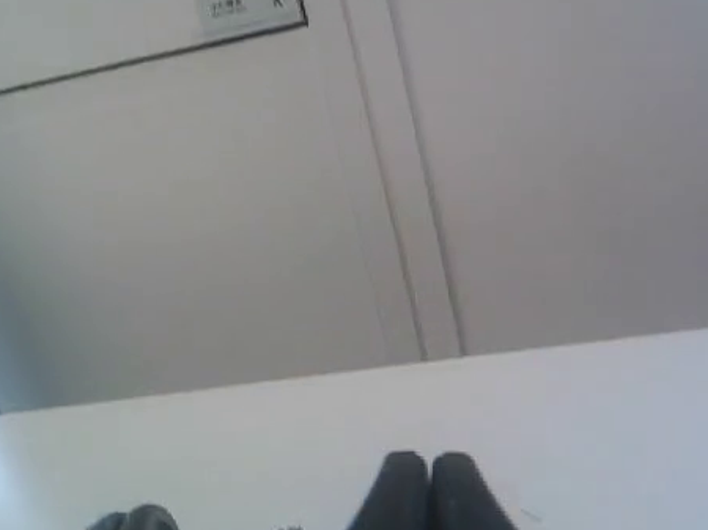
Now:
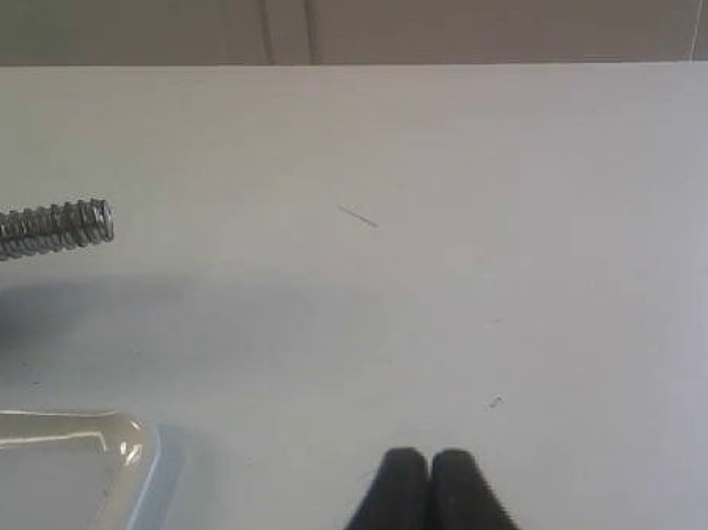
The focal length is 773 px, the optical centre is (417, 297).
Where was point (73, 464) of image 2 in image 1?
out of view
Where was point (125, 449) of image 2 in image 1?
out of view
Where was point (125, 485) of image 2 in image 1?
out of view
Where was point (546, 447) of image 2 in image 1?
out of view
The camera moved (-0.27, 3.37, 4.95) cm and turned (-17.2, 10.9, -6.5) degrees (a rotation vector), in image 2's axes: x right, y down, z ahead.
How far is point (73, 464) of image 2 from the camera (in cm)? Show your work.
Match in image 1: out of view, so can't triangulate
Estimated depth ≈ 26.6 cm
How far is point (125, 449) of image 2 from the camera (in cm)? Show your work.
Match in image 1: out of view, so can't triangulate
Estimated depth ≈ 27.0 cm
